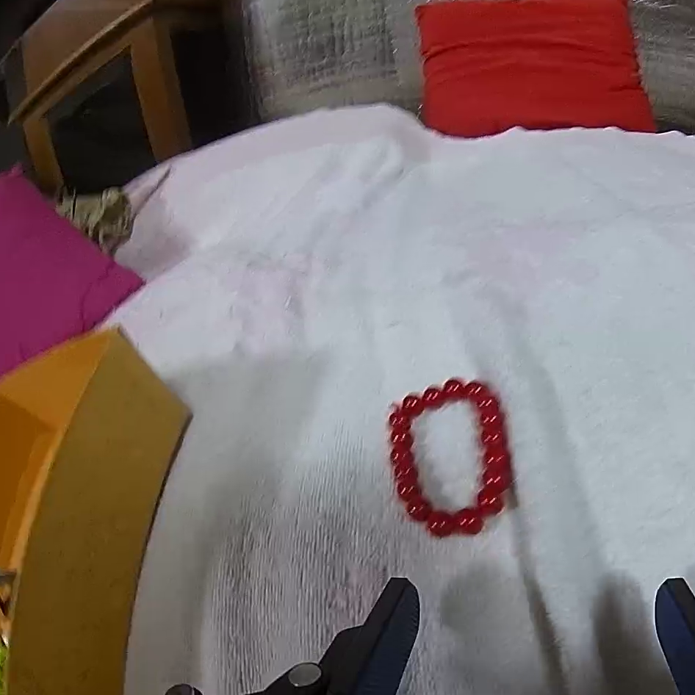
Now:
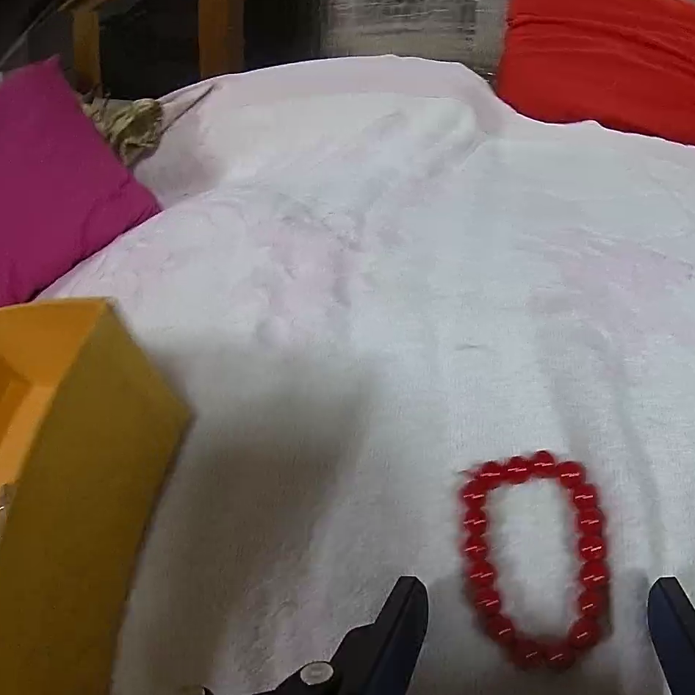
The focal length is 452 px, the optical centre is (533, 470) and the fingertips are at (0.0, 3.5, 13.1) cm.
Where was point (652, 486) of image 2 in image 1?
[551, 388]
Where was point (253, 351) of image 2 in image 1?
[233, 364]
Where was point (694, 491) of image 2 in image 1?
[592, 387]
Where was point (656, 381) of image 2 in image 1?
[554, 314]
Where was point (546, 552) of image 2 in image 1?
[460, 451]
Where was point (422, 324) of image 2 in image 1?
[360, 316]
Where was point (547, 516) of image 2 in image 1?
[460, 426]
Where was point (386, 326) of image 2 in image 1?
[333, 324]
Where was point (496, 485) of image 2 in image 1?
[419, 413]
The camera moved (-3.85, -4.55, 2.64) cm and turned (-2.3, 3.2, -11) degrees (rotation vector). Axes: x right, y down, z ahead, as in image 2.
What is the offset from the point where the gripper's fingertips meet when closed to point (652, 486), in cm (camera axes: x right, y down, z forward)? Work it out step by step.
Same point in image 1: (551, 388)
Lens distortion: small
Without the rotation = (551, 388) rotated by (2.3, -3.2, 11) degrees = (543, 372)
Parallax in y = 372 − 486 = -114 px
Pixels from centre = 372 − 470 = -98 px
Depth = (focal length × move down − pixels from centre × move ahead) / parallax = (452 × (-4.55) − (-98) × 2.64) / (-114) = (-2056.6 − (-258.72)) / (-114) = -1797.88 / (-114) = 15.8 cm
Right of the camera = (x − centre x) × depth / focal length = (652 − 533) × 15.8 / 452 = 4.2 cm
Down from the camera = (y − centre y) × depth / focal length = (486 − 470) × 15.8 / 452 = 0.6 cm
From the fingertips = (right, down, depth) − fingertips = (4.2, 0.6, 15.8) − (0.0, 3.5, 13.1) = (4.2, -2.9, 2.7) cm
If I closed now, would that point be between the fingertips? no
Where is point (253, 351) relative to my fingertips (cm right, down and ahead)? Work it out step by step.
Same point in image 1: (233, 364)
Lens distortion: too large to triangulate
Estimated depth ≈ 16.3 cm
Right of the camera ≈ -12.1 cm
Down from the camera ≈ -5.1 cm
From the fingertips = (right, down, depth) − fingertips = (-12.1, -5.1, 16.3) − (0.0, 3.5, 13.1) = (-12.1, -8.6, 3.2) cm
If I closed now, would that point be between the fingertips? no
